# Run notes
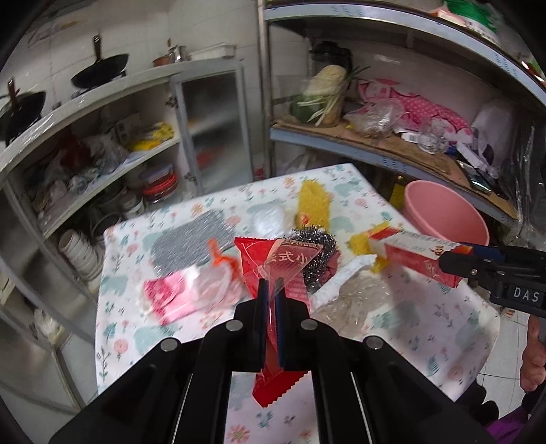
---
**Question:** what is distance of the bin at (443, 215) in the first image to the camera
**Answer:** around 0.391 meters

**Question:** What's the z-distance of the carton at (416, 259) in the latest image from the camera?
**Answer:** around 0.165 meters

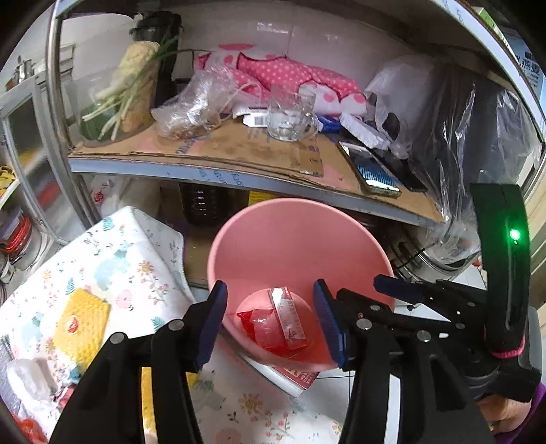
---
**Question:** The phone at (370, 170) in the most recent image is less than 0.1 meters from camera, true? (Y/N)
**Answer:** N

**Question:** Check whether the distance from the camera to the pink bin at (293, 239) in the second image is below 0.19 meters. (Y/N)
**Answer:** N

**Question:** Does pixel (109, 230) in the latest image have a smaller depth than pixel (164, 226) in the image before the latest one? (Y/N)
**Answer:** Y

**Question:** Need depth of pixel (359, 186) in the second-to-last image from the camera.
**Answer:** around 0.374 meters

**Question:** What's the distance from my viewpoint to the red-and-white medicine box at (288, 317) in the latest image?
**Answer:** around 0.379 meters

